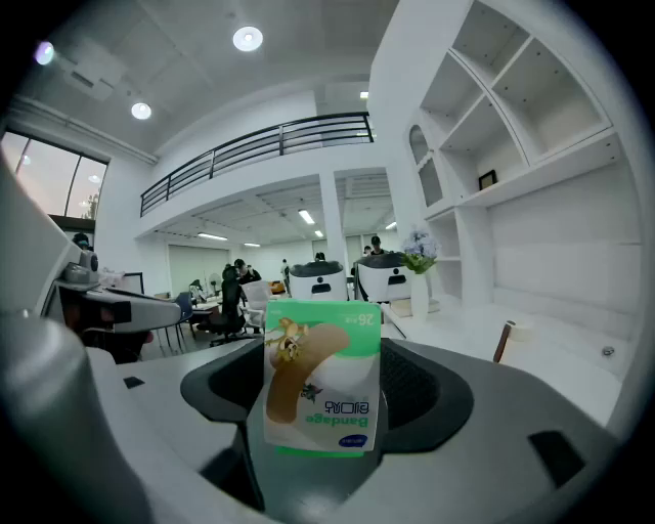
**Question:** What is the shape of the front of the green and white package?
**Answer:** The front of the package is rectangular.

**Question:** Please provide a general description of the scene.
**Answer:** The photo shows a bright office with white walls, desks, chairs and an upper level with a dark railing. A green and white bandage package stands in the foreground in front of a grey and black gripper. Several people are in the background, and white shelving stands on the right.

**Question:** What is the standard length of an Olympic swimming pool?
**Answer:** An Olympic swimming pool is 50 metres long.

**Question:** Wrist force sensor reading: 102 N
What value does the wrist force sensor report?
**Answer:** 102 N

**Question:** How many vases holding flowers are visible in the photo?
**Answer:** There is one vase holding flowers.

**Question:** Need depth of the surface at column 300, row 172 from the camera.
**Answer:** That's 2.09 metres.

